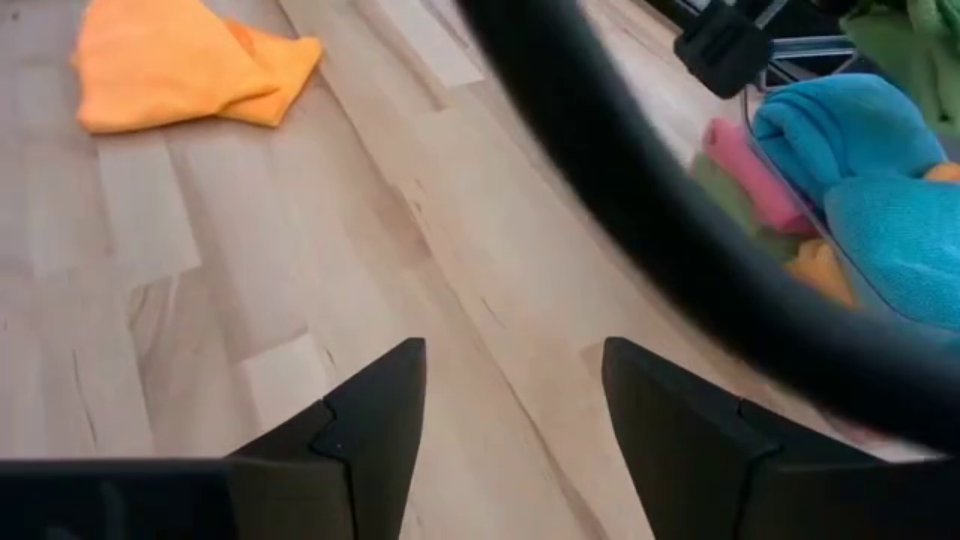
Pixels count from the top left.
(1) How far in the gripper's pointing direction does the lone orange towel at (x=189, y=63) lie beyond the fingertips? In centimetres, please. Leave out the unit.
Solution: 32.8
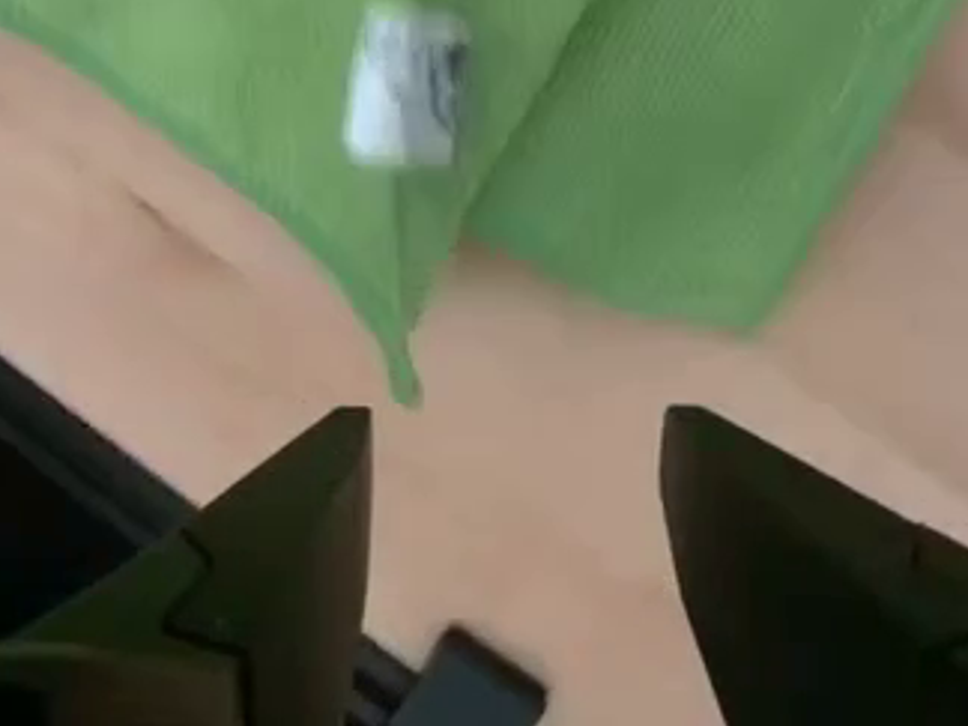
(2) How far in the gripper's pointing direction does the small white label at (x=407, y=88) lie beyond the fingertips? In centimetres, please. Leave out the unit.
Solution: 7.3
